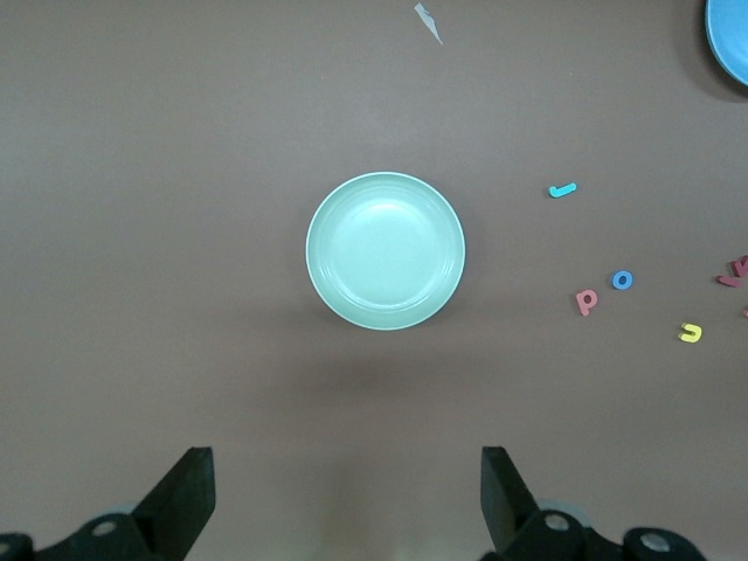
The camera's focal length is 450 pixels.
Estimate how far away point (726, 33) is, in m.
0.526
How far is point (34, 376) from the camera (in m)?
0.628
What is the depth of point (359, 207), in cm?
57.2
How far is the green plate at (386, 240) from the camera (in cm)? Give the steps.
Real span ≈ 19.6 cm
Opposite edges: (306, 250), (464, 250)
Span in the image = 464 - 306 = 158 px
Depth = focal length × real span / span in the image = 450 × 19.6 / 158 = 55.8 cm
